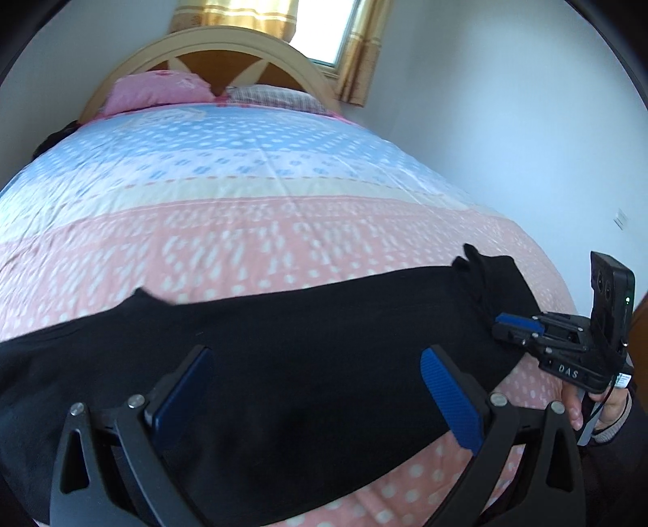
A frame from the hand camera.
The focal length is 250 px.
### What distance separates point (301, 68) from the camera in cm? Format: JSON
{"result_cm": 127.6}

### How far apart, point to point, are point (186, 155) and point (301, 68) in cm? Format: JSON
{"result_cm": 151.9}

### dist point (210, 362) to point (498, 110) in cm? Format: JSON
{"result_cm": 192.3}

### I need to know if point (427, 335) is closer than 44 centimeters to the camera. Format: JSON
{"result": true}

